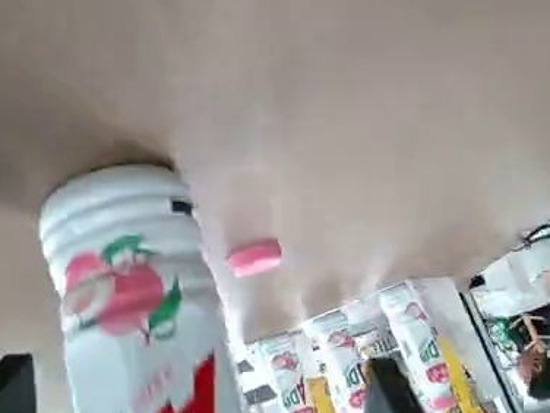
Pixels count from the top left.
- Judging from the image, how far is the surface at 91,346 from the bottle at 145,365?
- 20mm
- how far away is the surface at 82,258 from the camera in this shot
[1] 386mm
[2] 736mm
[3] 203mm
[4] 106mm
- 3
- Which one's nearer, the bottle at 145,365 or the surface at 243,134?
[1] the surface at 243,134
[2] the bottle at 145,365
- 2
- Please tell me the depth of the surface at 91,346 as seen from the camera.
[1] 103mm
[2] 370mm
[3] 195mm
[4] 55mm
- 3
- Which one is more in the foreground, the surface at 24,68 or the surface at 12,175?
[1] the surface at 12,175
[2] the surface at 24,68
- 2
